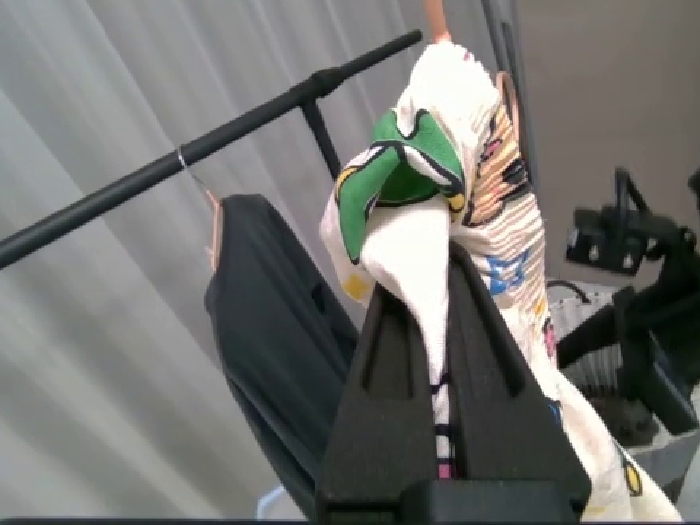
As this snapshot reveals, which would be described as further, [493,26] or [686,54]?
[493,26]

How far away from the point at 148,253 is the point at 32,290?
239 millimetres

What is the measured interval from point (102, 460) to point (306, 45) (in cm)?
117.1

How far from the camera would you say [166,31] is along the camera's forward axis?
42.09 inches

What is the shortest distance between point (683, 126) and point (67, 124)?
153.8 cm

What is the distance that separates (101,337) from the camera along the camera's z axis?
3.685 ft

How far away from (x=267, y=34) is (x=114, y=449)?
1098mm

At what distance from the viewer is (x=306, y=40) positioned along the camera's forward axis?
129.0 cm

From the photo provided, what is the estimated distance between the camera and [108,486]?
118.5cm

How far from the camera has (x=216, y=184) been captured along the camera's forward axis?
1181mm

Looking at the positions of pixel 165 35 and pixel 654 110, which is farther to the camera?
pixel 654 110

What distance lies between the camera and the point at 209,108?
114.9cm

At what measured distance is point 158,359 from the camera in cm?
121.3

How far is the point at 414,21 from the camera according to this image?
1.499m

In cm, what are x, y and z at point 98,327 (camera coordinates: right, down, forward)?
(-57.2, 15.0, 111.8)

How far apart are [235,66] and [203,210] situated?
0.362m

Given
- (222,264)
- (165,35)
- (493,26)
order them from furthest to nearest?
(493,26) > (165,35) > (222,264)

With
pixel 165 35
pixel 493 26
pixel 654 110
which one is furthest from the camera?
pixel 493 26

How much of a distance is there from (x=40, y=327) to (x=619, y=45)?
1.628 metres

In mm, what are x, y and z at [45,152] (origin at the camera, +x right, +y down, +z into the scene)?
(-594, -216, 966)

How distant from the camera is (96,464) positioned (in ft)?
3.809

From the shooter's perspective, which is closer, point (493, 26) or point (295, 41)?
point (295, 41)

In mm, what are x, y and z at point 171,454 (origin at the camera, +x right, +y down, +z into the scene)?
(-465, 505, 1266)
